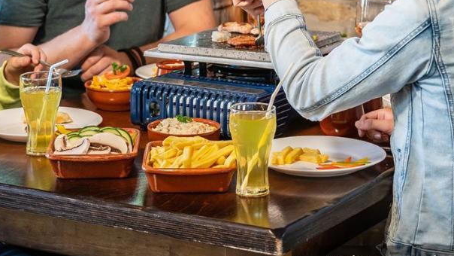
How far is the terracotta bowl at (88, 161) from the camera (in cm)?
181.2
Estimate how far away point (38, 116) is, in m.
1.967
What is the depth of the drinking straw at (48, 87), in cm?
196.4
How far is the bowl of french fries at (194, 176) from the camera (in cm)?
174.6
